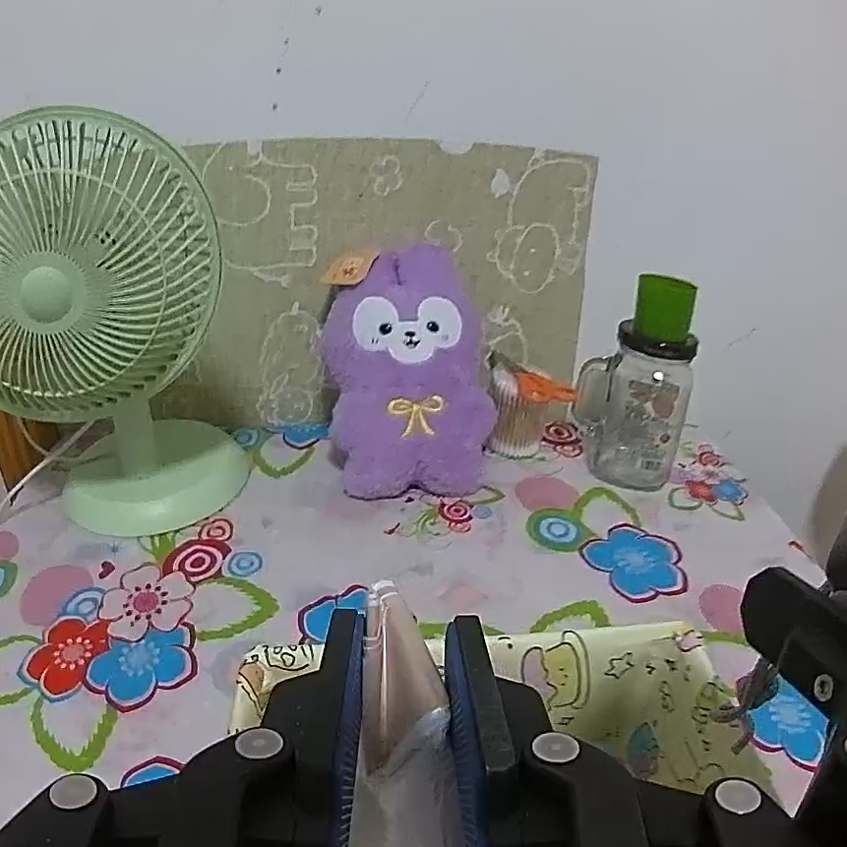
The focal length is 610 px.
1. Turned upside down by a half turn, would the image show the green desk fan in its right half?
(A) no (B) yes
B
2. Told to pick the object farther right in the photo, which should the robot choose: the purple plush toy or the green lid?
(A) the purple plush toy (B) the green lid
B
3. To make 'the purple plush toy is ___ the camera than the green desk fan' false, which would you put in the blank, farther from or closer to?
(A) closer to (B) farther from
A
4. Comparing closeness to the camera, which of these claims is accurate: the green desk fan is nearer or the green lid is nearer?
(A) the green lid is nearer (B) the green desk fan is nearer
B
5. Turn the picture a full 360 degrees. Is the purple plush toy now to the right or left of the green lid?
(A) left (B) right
A
